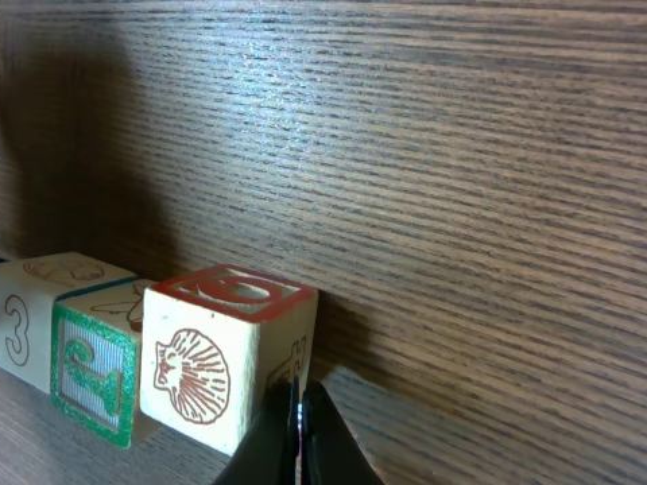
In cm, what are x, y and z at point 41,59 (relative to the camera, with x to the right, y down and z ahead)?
(-9.3, -6.0, 13.8)

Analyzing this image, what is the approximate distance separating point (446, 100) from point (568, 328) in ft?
0.168

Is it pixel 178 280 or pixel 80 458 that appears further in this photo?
pixel 80 458

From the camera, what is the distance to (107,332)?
96 mm

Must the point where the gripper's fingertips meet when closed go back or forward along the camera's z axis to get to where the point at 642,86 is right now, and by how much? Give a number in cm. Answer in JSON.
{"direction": "back", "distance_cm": 1.7}

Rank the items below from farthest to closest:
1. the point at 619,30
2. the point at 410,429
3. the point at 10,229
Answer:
the point at 10,229
the point at 410,429
the point at 619,30

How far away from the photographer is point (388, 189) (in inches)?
3.85

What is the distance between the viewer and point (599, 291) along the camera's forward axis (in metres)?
0.085

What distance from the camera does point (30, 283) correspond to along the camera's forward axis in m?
0.109

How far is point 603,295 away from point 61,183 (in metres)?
0.154

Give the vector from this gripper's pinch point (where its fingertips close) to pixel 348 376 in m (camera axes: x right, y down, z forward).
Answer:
(0.012, -0.002, 0.013)

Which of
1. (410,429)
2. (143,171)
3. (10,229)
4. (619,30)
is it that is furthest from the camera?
(10,229)

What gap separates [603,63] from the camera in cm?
8.0

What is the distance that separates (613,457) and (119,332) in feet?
0.343

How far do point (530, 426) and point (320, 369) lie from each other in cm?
4.8

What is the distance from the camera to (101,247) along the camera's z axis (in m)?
0.137

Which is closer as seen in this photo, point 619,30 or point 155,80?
point 619,30

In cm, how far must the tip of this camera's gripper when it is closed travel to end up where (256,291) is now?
2.6

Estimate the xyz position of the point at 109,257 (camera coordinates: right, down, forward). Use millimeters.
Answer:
(-69, 5, 137)

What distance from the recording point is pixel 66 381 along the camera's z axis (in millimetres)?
104

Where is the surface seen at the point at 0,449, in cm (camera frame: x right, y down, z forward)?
(-14.0, 9.0, 18.0)

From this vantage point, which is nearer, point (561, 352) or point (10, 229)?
point (561, 352)

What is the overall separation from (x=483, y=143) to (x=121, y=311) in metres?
0.090

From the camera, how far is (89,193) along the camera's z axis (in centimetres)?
13.6

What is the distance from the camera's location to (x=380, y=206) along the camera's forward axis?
0.099m

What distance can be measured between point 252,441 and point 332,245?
51 mm

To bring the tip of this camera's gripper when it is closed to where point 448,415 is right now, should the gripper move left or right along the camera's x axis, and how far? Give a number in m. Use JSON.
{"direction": "right", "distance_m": 0.033}
